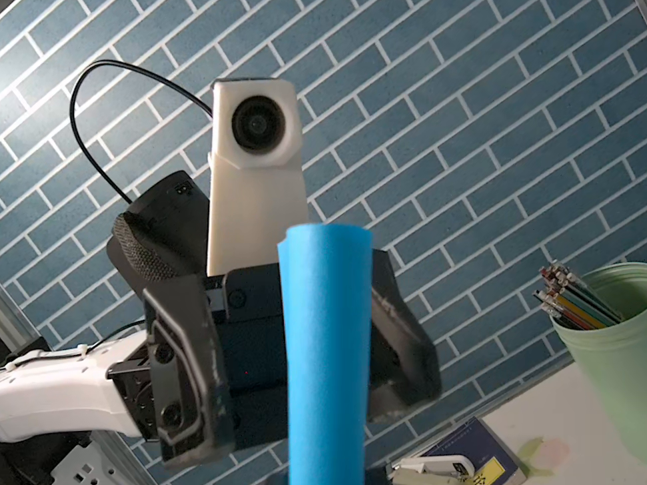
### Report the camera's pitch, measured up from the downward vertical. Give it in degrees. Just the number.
79

